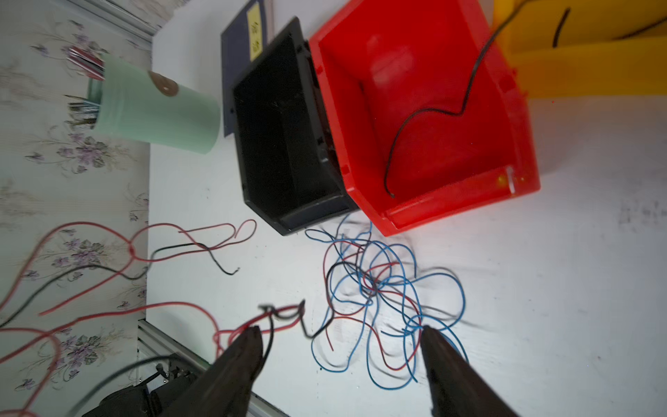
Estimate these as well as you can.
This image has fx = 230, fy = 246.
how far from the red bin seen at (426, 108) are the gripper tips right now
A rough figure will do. approximately 21 cm
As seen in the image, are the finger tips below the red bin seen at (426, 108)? yes
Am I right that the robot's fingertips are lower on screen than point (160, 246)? yes
